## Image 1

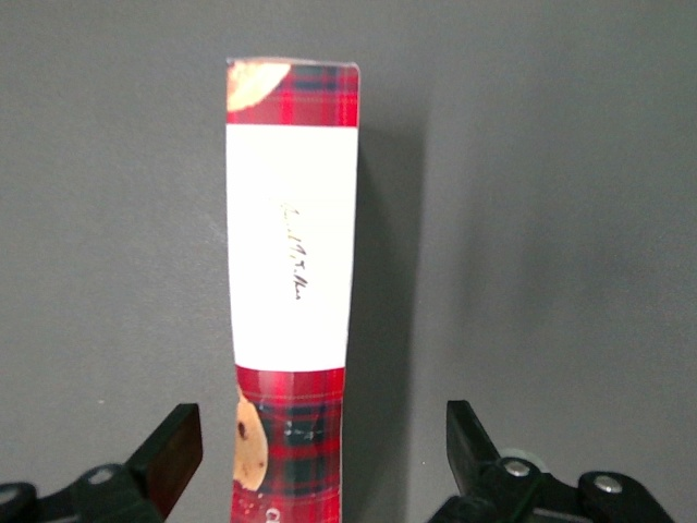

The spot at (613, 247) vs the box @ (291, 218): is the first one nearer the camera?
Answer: No
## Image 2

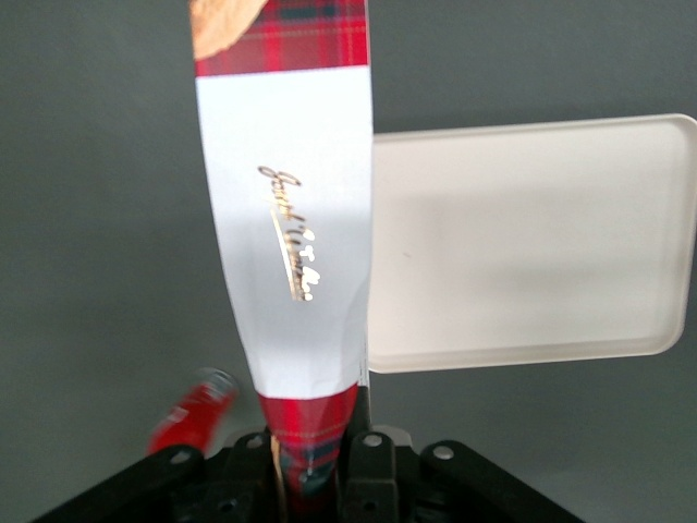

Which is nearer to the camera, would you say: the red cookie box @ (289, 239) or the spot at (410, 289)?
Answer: The red cookie box @ (289, 239)
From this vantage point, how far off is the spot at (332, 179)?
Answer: 9.0 centimeters
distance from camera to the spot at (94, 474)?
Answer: 54.9 centimeters
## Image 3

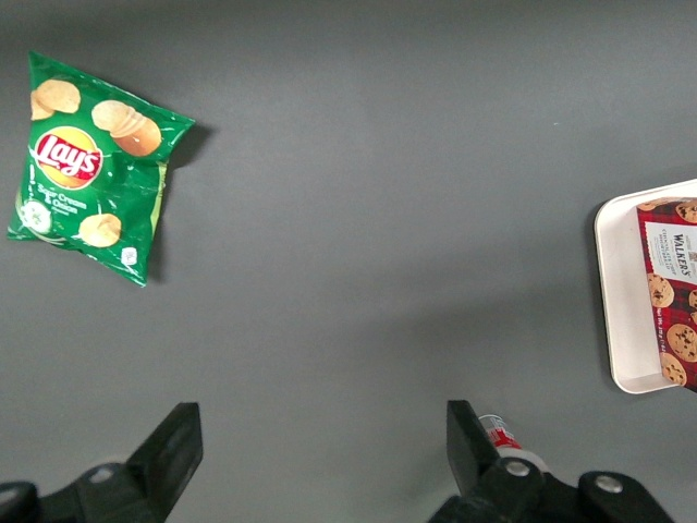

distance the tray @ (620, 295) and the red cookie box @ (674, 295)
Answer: 5.8 centimeters
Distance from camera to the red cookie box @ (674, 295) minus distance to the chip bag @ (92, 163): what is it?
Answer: 7.6 centimeters
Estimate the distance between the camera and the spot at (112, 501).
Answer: 9.1 centimeters
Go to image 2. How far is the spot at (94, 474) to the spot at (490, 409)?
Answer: 51.7 centimeters
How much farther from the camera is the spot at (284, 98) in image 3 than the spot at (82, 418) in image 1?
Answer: 26.5 centimeters
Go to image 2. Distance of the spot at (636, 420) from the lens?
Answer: 51.9 centimeters
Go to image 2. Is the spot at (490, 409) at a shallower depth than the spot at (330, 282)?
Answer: No
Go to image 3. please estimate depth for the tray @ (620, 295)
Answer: 54.5 centimeters
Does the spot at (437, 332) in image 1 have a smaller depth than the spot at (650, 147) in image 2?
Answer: Yes
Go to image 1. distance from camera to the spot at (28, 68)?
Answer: 20.6 centimeters
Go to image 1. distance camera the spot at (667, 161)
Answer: 20.2 centimeters
